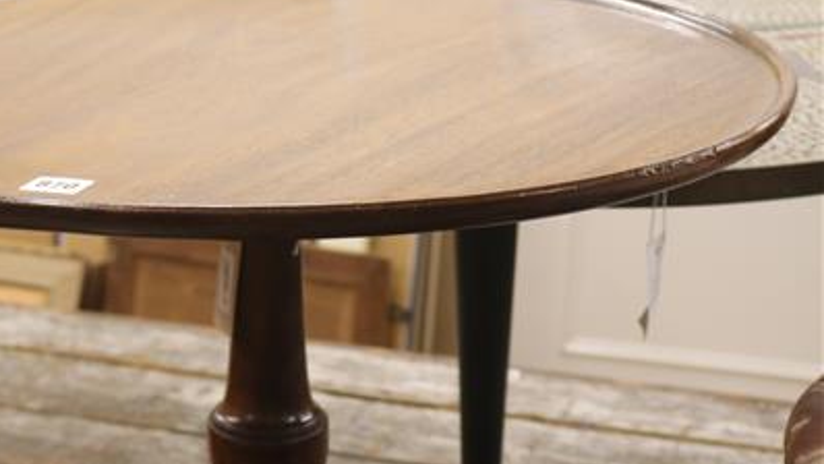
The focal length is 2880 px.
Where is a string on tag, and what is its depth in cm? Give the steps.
Position in the image: (655, 259)
Edges: (644, 338), (661, 193)
Apparent size = √((661 − 644)² + (338 − 193)²) = 146 px
Real size ≈ 10.3 cm
Depth = focal length × real size / apparent size = 2880 × 10.3 / 146 = 203.2 cm
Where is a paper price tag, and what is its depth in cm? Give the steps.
Position in the image: (226, 286)
Edges: (222, 330), (230, 243)
Apparent size = √((230 − 222)² + (330 − 243)²) = 87 px
Real size ≈ 6.6 cm
Depth = focal length × real size / apparent size = 2880 × 6.6 / 87 = 218.5 cm
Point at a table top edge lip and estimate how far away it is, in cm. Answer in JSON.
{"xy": [278, 218], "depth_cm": 180.4}
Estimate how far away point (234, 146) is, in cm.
192.7
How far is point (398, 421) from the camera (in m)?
3.273
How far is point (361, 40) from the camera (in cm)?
219.3
